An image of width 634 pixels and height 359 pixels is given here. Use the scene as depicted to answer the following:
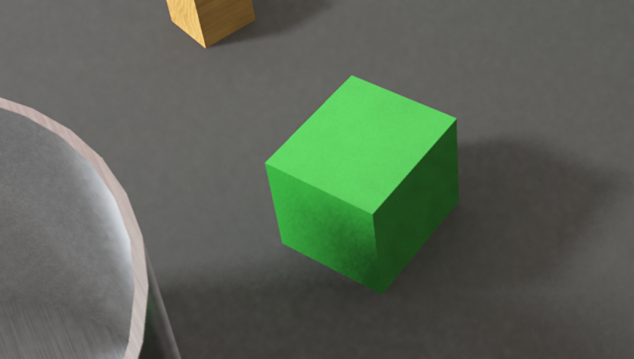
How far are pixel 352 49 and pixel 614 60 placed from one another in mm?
101

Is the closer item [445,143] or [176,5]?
[445,143]

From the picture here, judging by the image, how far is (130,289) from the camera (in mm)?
309

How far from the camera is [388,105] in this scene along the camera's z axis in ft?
1.16

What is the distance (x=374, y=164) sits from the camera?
0.34m

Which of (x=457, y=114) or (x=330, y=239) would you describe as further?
(x=457, y=114)

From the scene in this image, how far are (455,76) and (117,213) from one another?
0.608ft

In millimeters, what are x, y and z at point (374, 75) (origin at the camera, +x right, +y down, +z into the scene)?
(22, -40, 422)

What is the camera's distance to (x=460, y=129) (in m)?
0.40

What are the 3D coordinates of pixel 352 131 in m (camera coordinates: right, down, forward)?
(0.011, -0.015, 0.346)

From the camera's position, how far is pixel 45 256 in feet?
1.10

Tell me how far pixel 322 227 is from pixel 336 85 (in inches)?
3.57

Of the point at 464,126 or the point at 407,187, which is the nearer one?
the point at 407,187

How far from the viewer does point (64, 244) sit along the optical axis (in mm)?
325

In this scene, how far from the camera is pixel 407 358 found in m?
0.33

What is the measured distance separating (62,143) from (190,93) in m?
0.15

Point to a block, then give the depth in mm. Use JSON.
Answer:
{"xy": [365, 182], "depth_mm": 331}

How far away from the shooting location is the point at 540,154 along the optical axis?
384 millimetres
